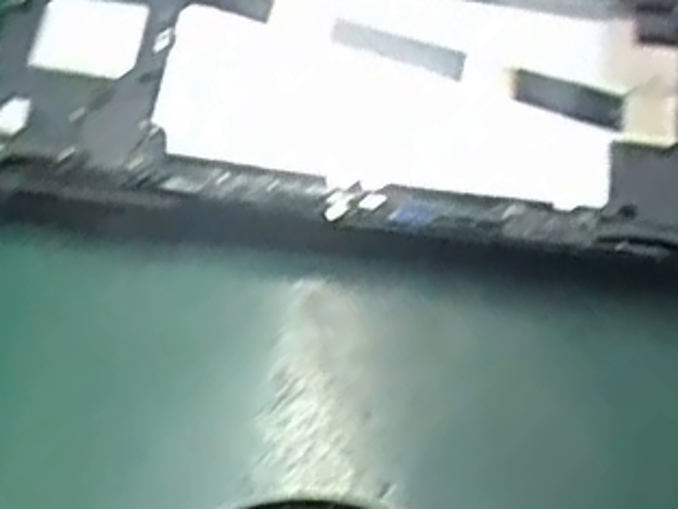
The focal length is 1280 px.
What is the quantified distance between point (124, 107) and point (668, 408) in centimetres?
18.4

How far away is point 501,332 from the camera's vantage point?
37.5 cm

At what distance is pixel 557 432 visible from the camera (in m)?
0.373

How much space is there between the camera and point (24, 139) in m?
0.385

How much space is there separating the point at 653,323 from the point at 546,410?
0.039m

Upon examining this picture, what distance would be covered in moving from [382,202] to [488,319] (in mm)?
46

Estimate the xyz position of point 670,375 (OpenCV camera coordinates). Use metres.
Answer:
(0.094, 0.034, 0.368)

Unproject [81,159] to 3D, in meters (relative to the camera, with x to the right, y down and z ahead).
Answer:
(-0.078, -0.029, 0.383)

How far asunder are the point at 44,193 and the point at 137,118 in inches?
1.45

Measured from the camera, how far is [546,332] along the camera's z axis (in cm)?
37.1

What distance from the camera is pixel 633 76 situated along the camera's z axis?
1.298 ft

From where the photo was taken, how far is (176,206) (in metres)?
0.385

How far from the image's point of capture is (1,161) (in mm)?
385

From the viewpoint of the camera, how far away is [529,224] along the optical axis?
1.215ft

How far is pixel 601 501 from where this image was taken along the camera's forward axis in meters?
0.371

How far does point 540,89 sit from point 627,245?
0.195ft

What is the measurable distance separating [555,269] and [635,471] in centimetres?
6.1

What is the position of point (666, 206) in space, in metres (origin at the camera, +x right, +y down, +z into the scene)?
(0.094, -0.014, 0.373)
